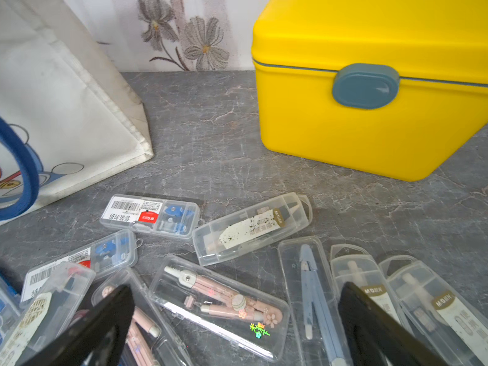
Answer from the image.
Question: wrist camera vertical offset from the gripper's centerline to the yellow box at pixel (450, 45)
Measure in m.
Answer: 0.101 up

Question: Fingertips to the canvas bag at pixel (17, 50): how far? Measure in m. Just the number.
Answer: 0.264

Question: Sideways move to line up with the yellow box, please. Measure in m.
Answer: 0.143 to the right

Question: gripper pushed 0.07 metres where it points... still short of the yellow box? Yes or no?
Answer: Yes.

